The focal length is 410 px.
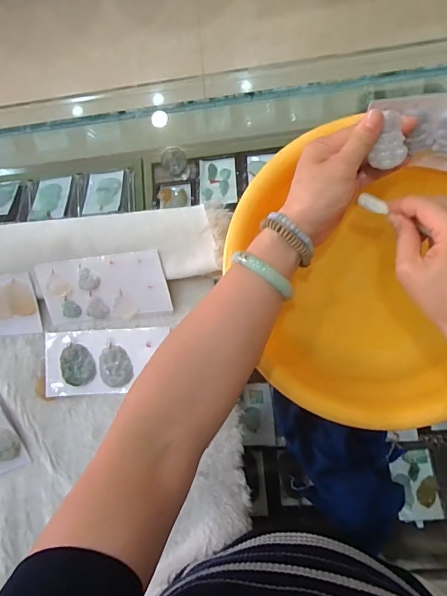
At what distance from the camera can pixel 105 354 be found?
1.617 ft

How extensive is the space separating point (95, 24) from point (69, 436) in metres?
1.555

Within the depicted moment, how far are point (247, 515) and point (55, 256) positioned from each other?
0.372 meters

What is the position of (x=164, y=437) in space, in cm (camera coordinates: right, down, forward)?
(-4.5, 10.6, 31.2)

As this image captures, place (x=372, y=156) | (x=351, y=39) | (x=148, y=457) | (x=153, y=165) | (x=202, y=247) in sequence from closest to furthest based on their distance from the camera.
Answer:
(x=148, y=457)
(x=372, y=156)
(x=202, y=247)
(x=153, y=165)
(x=351, y=39)

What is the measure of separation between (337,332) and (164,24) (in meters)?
1.480

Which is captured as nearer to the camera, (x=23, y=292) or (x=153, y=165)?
(x=23, y=292)

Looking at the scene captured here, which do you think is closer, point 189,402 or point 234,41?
point 189,402

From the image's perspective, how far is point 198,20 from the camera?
146.6cm

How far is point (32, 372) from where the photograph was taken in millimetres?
502

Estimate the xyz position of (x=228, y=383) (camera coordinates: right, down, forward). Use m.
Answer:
(0.004, 0.071, 0.342)

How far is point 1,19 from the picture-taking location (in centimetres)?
149.6

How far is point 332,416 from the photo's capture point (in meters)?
0.379

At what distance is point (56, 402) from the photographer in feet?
1.643

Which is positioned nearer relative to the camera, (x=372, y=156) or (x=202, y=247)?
(x=372, y=156)

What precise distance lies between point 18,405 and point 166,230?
283 millimetres

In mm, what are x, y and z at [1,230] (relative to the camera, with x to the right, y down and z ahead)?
(-252, -77, 465)

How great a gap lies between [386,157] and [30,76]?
156.1 cm

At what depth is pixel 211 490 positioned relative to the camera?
19.13 inches

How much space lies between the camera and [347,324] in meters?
0.465

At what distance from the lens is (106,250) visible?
457 millimetres

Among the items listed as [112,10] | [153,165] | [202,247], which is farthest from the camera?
[112,10]

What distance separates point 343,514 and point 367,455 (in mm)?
68
